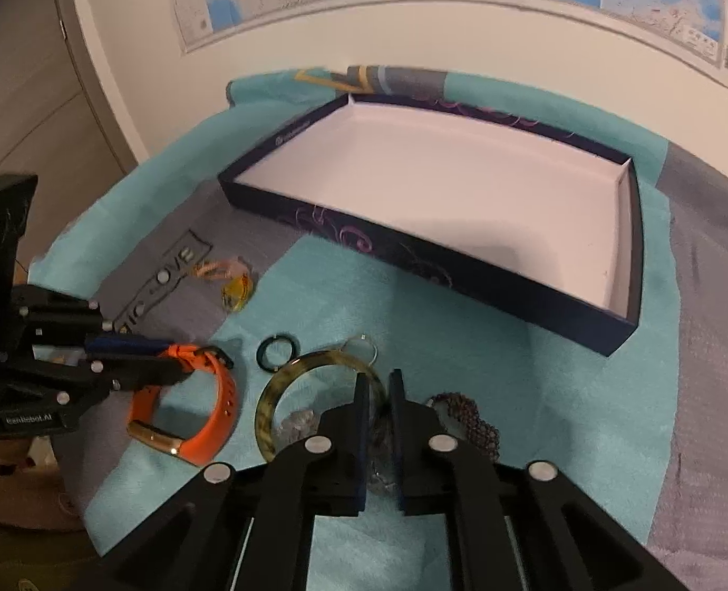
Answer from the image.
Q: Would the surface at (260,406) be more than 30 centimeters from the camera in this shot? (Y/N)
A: N
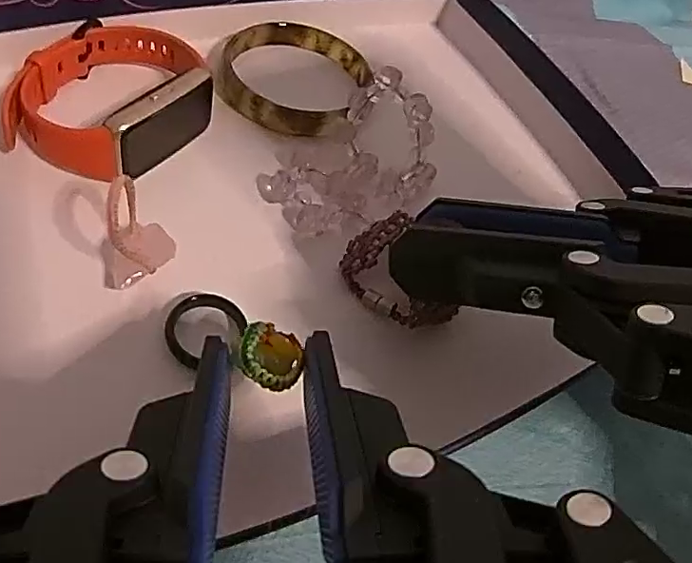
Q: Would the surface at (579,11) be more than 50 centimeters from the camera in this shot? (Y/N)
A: N
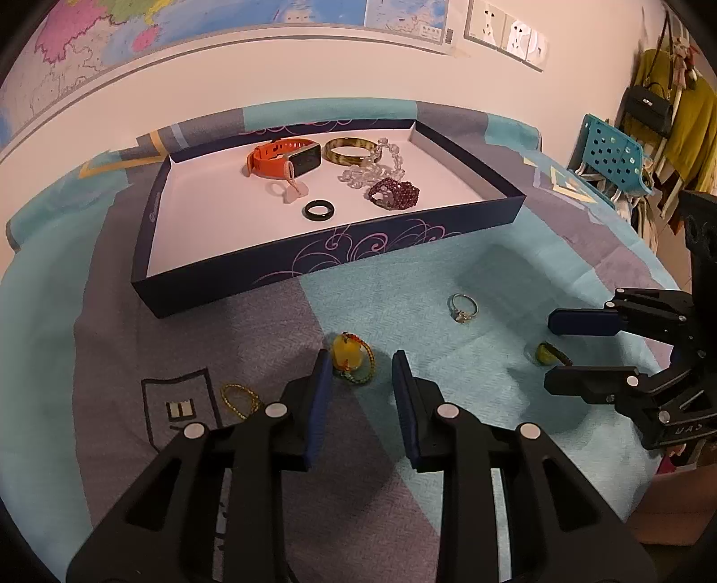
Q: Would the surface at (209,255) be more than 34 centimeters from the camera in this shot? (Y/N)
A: N
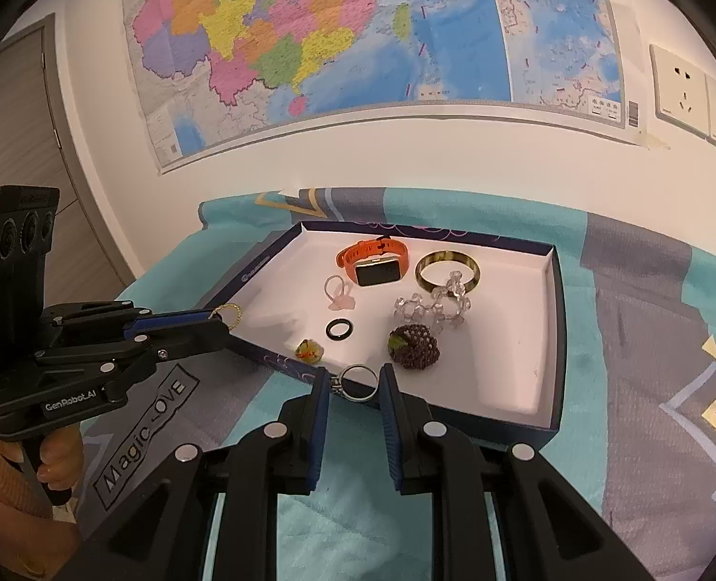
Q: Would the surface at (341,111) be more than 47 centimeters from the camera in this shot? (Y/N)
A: N
